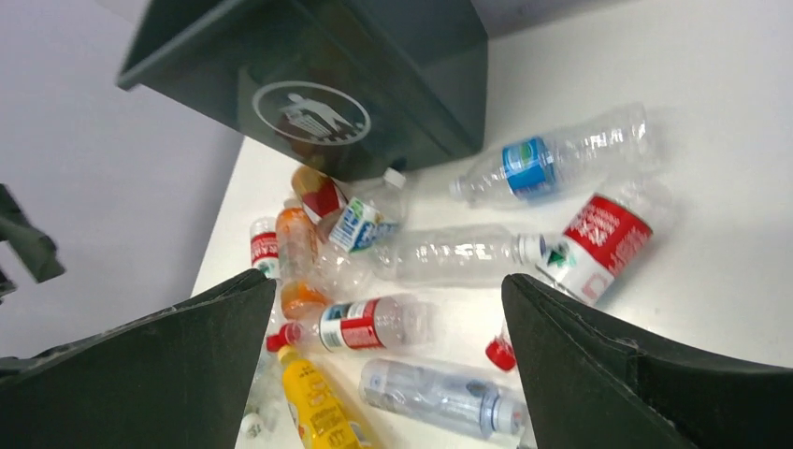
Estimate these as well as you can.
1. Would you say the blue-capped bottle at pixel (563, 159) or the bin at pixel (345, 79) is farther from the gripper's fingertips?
The blue-capped bottle.
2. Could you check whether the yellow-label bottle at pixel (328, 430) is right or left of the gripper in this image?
Left.
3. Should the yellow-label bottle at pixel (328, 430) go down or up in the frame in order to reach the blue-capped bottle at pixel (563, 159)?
Up.
